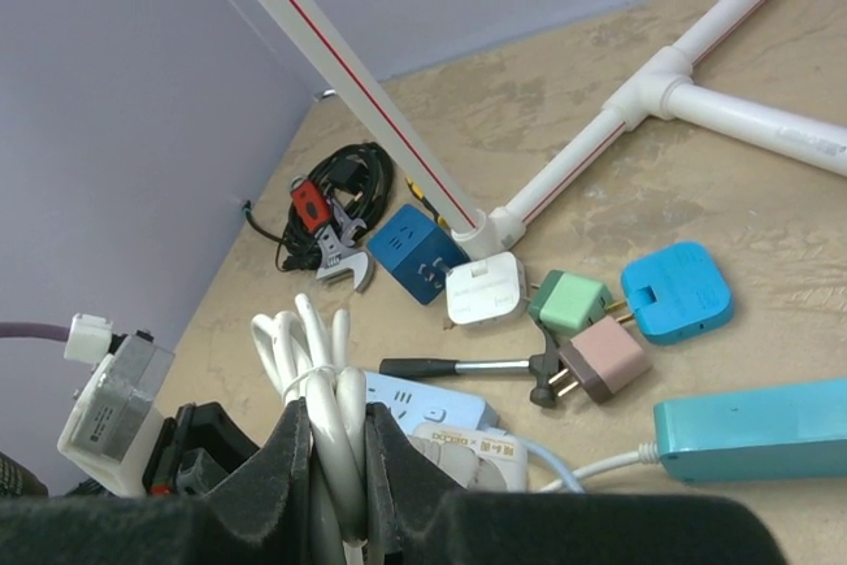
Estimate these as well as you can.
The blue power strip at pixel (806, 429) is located 0.245 m from the end effector's fingertips.
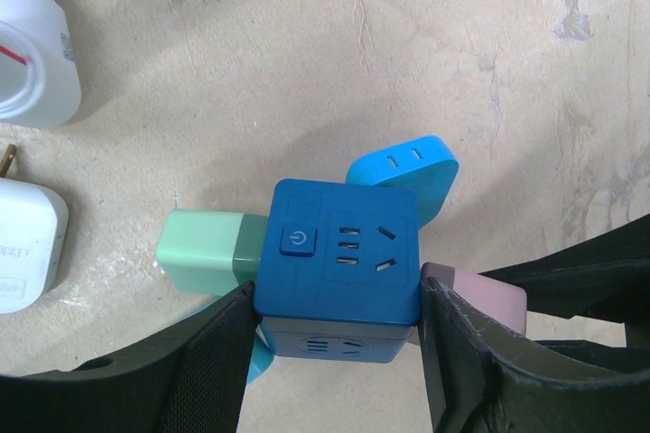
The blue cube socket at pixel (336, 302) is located 0.014 m from the end effector's fingertips.
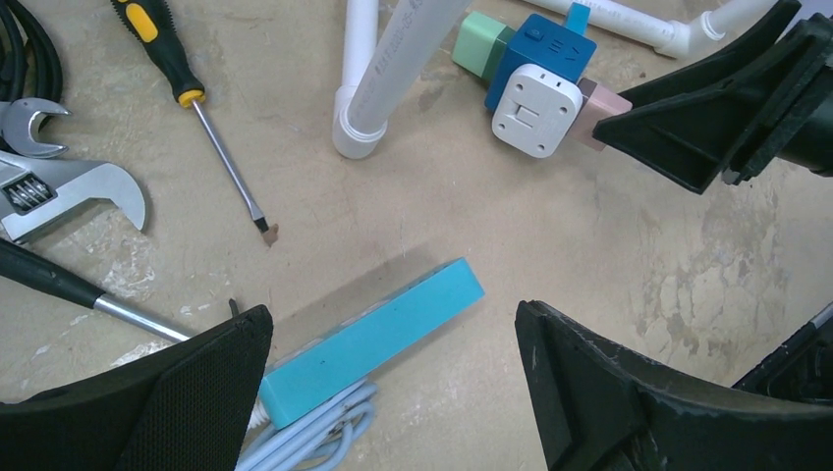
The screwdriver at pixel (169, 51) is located 0.249 m from the end effector's fingertips.
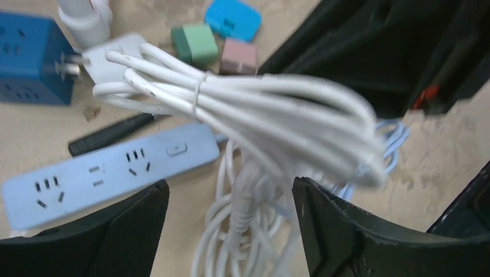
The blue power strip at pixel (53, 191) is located 0.161 m from the end effector's fingertips.
